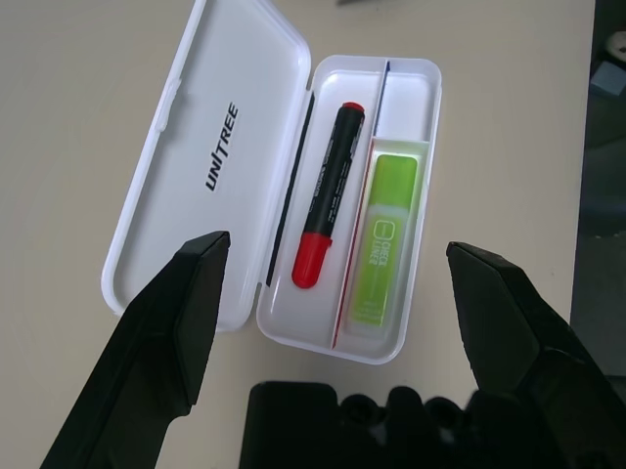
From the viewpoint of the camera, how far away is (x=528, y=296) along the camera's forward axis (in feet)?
0.277

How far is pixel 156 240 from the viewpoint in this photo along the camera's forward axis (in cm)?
18.2

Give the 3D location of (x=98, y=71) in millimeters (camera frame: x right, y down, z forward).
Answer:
(-177, -138, 319)

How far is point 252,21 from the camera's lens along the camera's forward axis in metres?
0.227

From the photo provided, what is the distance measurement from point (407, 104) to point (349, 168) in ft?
0.193

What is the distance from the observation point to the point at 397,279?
218 mm

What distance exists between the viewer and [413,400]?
6.1 centimetres

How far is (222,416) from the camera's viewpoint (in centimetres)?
21.8

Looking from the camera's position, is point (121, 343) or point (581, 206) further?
point (581, 206)

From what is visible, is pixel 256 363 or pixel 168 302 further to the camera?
pixel 256 363

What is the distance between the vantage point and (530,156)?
0.228 meters

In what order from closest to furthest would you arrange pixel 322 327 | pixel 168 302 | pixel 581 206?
pixel 168 302 < pixel 322 327 < pixel 581 206

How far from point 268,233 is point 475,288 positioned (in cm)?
15.2

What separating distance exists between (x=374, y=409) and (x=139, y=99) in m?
0.312

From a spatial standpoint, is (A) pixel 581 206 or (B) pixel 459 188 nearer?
(B) pixel 459 188

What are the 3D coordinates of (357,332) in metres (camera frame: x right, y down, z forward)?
(0.025, 0.053, 0.214)

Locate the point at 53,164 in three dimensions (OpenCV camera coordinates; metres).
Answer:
(-0.201, -0.057, 0.298)

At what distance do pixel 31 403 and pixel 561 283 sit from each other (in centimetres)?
32.3

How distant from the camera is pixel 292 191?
248 mm

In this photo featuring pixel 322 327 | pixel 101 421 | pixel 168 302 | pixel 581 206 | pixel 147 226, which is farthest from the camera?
pixel 581 206

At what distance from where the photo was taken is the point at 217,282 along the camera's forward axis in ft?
0.366

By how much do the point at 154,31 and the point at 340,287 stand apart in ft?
0.878

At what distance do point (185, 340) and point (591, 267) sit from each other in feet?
2.875
